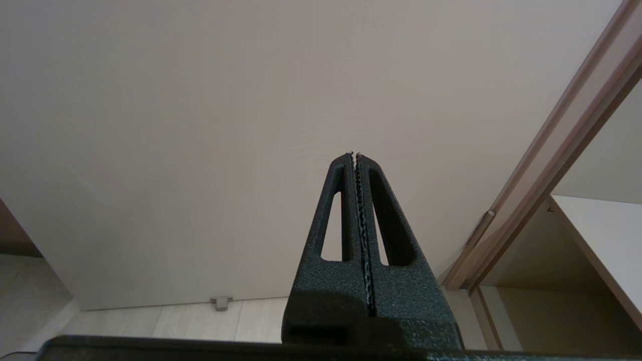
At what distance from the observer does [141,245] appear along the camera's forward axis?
2.046 feet

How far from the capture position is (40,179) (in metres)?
0.487

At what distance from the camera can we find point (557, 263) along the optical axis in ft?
2.530

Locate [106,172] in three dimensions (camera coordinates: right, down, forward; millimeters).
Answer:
(-335, -15, 497)

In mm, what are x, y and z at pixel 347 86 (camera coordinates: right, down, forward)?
(35, -137, 467)

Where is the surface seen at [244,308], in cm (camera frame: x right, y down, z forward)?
(-19.1, 30.4, 78.2)

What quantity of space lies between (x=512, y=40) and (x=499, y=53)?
0.071 feet

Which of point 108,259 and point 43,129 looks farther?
point 108,259

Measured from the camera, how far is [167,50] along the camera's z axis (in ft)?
1.309

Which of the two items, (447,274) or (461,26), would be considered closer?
(461,26)

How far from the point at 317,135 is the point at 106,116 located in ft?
0.971

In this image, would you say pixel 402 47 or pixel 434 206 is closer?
pixel 402 47

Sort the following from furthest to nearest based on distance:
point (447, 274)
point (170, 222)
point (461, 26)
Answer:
point (447, 274) → point (170, 222) → point (461, 26)

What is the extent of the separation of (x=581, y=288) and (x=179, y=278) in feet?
3.271

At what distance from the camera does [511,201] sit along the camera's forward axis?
67.1 centimetres

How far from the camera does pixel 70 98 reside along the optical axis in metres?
0.414

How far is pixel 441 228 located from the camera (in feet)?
2.409

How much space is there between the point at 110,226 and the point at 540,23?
752mm

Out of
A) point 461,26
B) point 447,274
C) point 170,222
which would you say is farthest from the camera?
point 447,274

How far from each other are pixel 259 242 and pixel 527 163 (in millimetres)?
547

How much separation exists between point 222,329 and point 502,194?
68.2 cm

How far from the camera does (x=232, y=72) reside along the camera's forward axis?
16.87 inches

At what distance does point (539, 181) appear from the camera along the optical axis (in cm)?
62.3
